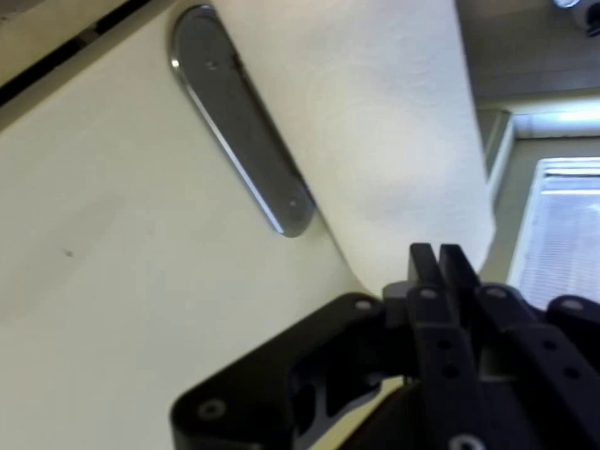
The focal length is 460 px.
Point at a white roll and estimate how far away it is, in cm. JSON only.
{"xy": [355, 61], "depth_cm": 22.8}
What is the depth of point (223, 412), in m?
0.084
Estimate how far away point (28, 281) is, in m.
0.212
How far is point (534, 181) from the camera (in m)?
0.601
